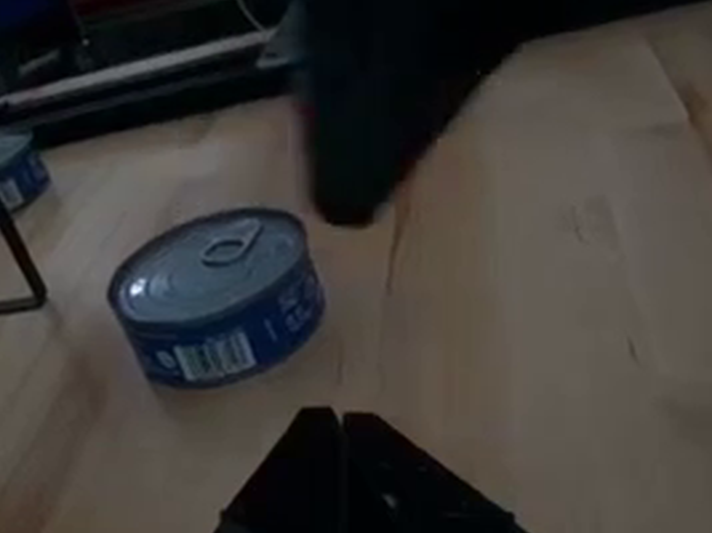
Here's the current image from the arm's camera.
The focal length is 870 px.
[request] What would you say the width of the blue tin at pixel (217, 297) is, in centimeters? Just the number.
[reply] 7.7
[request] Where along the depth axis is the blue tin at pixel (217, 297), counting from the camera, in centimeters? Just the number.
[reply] 32.9
